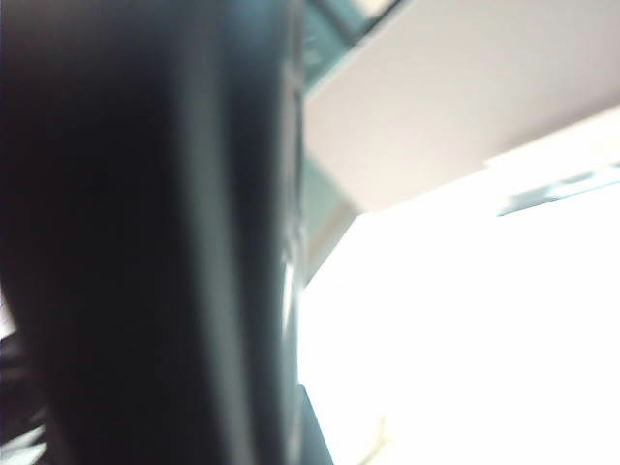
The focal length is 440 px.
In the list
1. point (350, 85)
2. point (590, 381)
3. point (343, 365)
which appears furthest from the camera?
point (350, 85)

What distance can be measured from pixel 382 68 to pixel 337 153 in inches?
10.25

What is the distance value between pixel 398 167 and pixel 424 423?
0.57 m

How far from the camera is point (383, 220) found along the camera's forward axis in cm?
110.1

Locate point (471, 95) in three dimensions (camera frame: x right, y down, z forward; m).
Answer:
(0.255, -0.222, 0.723)

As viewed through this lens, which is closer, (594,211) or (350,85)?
(594,211)

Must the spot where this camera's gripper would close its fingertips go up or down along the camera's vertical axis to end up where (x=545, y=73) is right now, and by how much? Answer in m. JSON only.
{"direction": "up", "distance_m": 0.264}

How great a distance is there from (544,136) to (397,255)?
337 millimetres

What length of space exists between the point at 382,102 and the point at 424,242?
27.6cm

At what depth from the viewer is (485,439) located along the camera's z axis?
42.1cm

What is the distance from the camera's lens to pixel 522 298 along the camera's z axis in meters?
0.53

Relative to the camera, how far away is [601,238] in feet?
1.67

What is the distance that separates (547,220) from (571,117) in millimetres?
176

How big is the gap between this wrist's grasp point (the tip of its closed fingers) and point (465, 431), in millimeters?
417

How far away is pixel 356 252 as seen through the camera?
1073mm

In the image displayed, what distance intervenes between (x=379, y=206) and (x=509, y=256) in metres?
0.49

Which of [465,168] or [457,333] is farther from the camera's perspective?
[465,168]

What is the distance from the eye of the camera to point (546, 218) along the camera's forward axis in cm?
61.3

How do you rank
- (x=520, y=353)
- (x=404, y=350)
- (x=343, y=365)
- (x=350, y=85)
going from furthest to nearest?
(x=350, y=85), (x=343, y=365), (x=404, y=350), (x=520, y=353)

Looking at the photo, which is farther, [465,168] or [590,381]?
[465,168]

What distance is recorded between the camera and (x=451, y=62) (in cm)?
69.9

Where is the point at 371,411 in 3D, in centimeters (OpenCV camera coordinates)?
(7.3, 23.6, 57.8)

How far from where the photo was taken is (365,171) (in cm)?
100.3

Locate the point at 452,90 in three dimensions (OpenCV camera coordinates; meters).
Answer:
(0.228, -0.234, 0.735)

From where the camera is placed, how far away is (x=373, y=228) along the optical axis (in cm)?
111.3

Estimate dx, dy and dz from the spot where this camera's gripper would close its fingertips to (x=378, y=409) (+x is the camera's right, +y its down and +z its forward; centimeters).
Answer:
(9.0, 19.3, 47.4)
